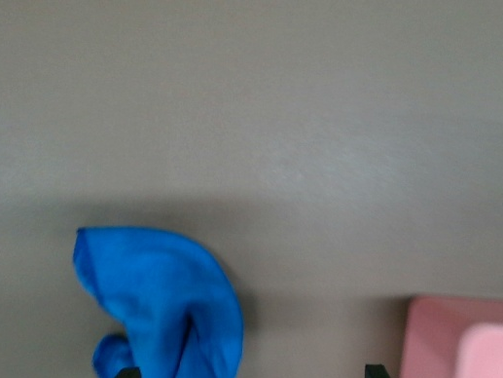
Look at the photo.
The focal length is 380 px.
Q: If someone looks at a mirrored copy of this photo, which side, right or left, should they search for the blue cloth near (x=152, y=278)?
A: right
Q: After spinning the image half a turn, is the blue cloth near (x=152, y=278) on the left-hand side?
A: no
